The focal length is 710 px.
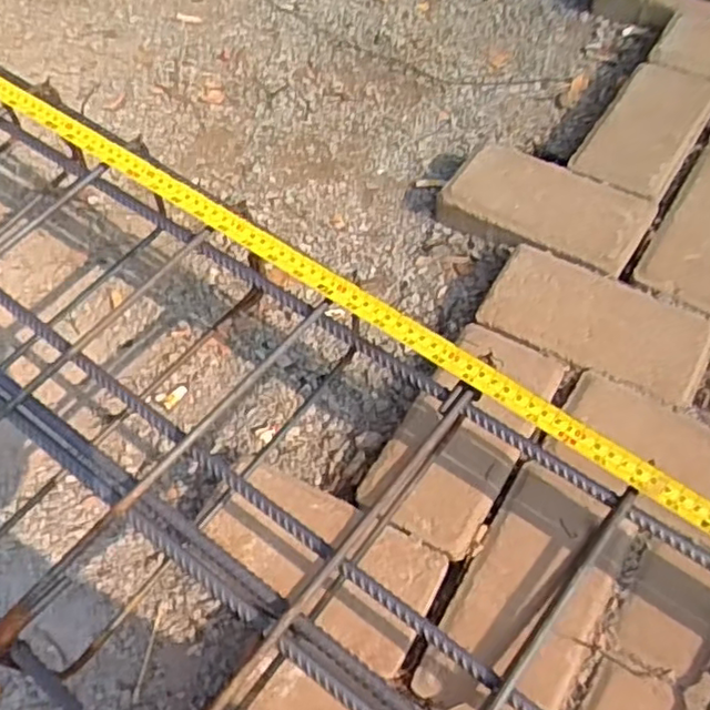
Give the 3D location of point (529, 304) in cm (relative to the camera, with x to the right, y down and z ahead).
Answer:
(17.1, -4.9, 70.0)

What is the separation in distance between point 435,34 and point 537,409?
0.71m

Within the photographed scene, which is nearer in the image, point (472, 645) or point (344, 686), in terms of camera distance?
point (344, 686)

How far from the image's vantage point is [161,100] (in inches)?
38.31

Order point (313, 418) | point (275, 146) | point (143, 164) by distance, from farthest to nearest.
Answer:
1. point (275, 146)
2. point (313, 418)
3. point (143, 164)

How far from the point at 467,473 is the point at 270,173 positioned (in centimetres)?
46.7

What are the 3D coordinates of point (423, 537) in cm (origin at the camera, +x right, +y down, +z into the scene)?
(5.6, 15.1, 59.2)

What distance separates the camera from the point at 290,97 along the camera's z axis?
0.95 meters

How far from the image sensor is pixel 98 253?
0.83m

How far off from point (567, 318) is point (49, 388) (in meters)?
0.53

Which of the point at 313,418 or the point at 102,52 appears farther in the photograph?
the point at 102,52

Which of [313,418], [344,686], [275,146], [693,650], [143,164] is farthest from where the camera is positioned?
[275,146]

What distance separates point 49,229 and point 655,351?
68.6cm

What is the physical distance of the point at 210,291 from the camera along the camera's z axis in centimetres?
79.3

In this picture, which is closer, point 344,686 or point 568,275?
point 344,686

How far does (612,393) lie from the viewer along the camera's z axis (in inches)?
25.49

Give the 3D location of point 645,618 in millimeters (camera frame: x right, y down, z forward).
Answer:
(225, 204, 554)

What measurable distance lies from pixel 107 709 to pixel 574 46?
37.35 inches

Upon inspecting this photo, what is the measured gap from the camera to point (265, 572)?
0.58 metres

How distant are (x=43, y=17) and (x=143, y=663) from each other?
3.161 feet

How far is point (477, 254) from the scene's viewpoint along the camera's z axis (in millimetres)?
781

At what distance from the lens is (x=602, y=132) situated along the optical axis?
823mm

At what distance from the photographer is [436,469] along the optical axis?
612mm
